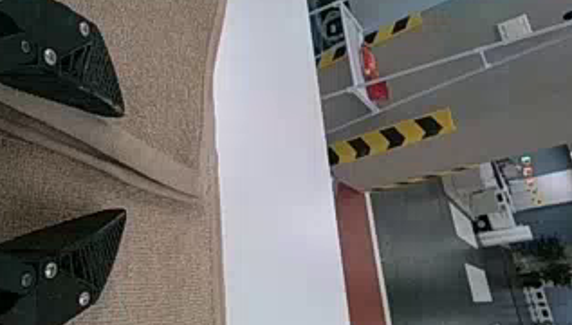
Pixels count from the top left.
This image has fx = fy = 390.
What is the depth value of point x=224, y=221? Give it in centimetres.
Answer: It's about 29.0 cm away.
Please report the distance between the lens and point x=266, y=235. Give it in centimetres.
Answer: Its depth is about 32.8 cm.
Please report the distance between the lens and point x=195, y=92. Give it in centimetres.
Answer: It's about 27.7 cm away.
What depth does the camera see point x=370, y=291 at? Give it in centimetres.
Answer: The depth is 276.3 cm.
